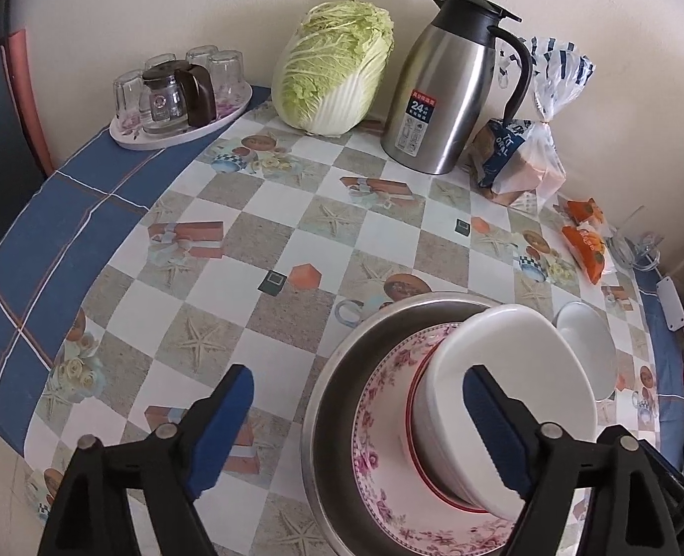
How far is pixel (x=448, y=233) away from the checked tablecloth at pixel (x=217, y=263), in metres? Roughly 0.269 m.
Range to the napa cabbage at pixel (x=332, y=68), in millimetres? Its depth is about 316 mm.
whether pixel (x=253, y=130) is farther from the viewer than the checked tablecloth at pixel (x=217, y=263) Yes
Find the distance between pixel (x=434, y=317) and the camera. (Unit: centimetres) The camera is 22.4 cm from pixel (x=434, y=317).
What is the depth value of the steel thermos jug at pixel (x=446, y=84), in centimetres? Looks like 31.8 cm.
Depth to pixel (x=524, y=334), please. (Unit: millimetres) Roughly 152 mm.
